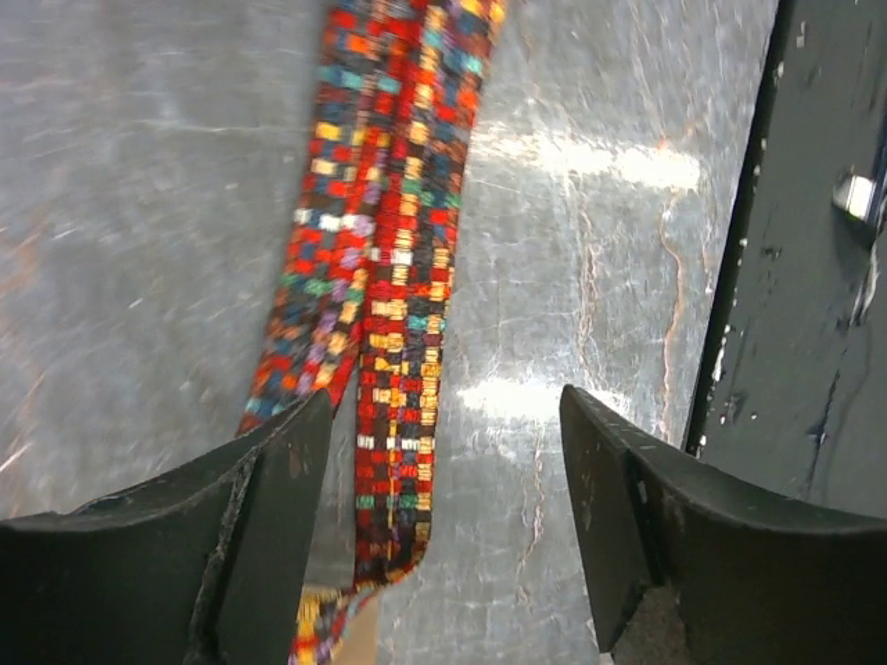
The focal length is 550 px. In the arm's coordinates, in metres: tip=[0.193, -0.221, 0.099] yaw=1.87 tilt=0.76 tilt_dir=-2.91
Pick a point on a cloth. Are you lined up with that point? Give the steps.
Cloth: at (388, 277)
Where the gripper would land if it went straight down: (434, 353)
Error right in the picture ≈ -0.019 m
Error up in the picture ≈ 0.033 m
Picture right, in the arm's axes = (cos(yaw), sin(yaw)) = (cos(1.87), sin(1.87)) = (-0.295, 0.956)
Picture up, in the arm's axes = (-sin(yaw), cos(yaw)) = (-0.956, -0.295)
Move = error right × picture right + error up × picture up = -0.019 × (-0.295, 0.956) + 0.033 × (-0.956, -0.295) = (-0.026, -0.028) m
New position = tip + move = (0.193, -0.221) + (-0.026, -0.028) = (0.167, -0.249) m
Length of the move = √((-0.026)² + (-0.028)²) = 0.038 m
Lined up (within 0.02 m)? 0.038 ≥ 0.02, so no
